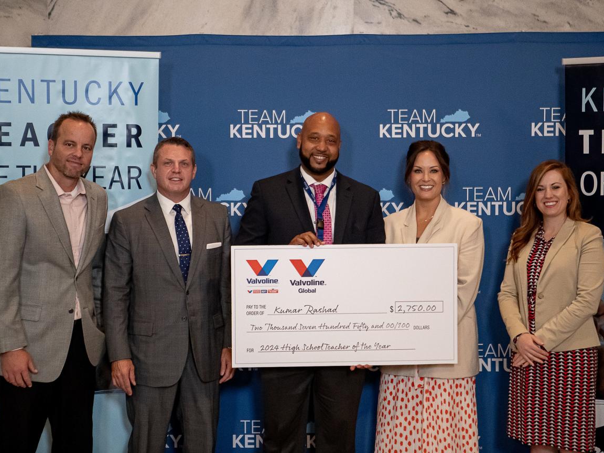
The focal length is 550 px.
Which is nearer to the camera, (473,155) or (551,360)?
(551,360)

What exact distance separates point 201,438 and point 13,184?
1.45m

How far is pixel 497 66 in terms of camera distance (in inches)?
132

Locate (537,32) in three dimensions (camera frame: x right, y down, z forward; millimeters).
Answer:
(1457, -1204, 3372)

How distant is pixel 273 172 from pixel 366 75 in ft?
2.71

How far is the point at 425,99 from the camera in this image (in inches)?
133

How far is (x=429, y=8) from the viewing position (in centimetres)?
346

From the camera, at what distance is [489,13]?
3.46m

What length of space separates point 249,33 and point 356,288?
6.12 feet

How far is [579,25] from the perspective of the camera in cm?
345

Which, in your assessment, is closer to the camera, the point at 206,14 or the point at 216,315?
the point at 216,315

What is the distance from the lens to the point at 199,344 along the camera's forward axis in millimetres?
2585

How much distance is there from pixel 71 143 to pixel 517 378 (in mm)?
2451

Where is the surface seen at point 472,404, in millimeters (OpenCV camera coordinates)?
(831, 869, 2659)

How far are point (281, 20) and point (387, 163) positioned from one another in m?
1.13

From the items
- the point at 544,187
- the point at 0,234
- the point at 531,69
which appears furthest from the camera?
the point at 531,69

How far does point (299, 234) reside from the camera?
8.63 ft

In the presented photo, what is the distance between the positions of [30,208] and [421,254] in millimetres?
1760

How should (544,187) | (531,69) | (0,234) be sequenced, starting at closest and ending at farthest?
(0,234), (544,187), (531,69)

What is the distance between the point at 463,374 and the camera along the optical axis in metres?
2.63

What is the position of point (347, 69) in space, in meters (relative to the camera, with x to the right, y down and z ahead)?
(0.28, -0.97, 3.37)

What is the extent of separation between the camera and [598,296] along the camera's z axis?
2.61 meters

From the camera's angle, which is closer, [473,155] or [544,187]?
[544,187]
